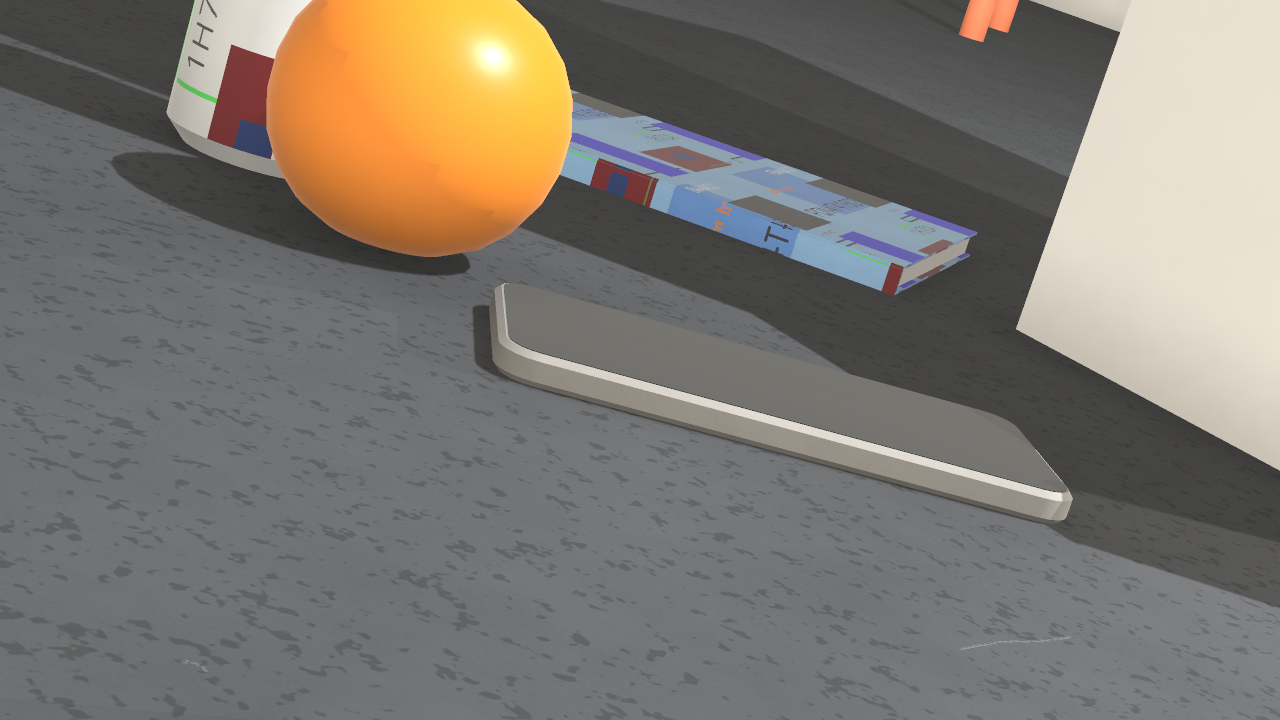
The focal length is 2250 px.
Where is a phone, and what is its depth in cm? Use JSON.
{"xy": [770, 402], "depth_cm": 54.2}
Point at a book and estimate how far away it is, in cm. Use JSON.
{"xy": [758, 199], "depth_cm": 82.8}
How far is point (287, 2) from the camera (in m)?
0.643
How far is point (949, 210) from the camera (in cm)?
103.9
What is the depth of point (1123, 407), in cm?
71.2
